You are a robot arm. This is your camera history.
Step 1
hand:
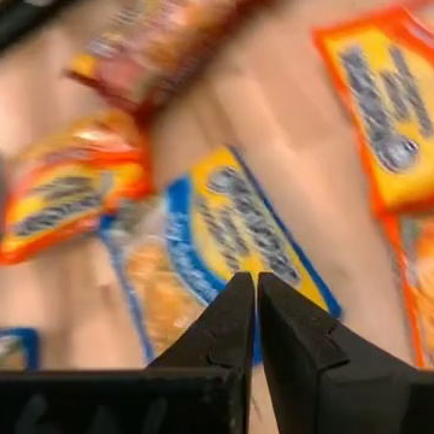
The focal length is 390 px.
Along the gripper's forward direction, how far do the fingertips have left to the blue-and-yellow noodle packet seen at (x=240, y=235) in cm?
12.6

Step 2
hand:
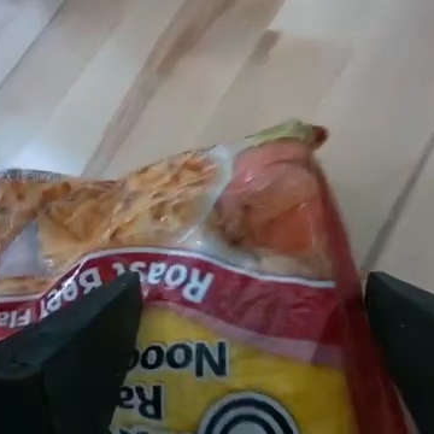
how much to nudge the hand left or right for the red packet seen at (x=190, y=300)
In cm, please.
left: 1.7

